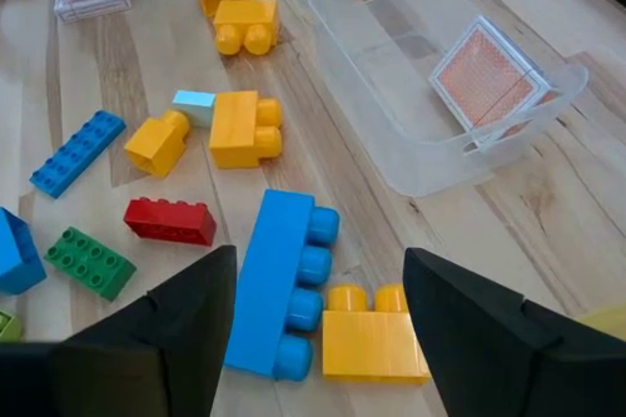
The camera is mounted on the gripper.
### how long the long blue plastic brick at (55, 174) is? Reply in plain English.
The span of the long blue plastic brick at (55, 174) along its longest direction is 3.8 in.

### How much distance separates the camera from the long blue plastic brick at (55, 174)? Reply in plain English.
The depth of the long blue plastic brick at (55, 174) is 14.5 in.

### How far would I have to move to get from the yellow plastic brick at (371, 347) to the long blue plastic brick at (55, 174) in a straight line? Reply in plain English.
The estimated distance from the long blue plastic brick at (55, 174) to the yellow plastic brick at (371, 347) is 12.1 in.

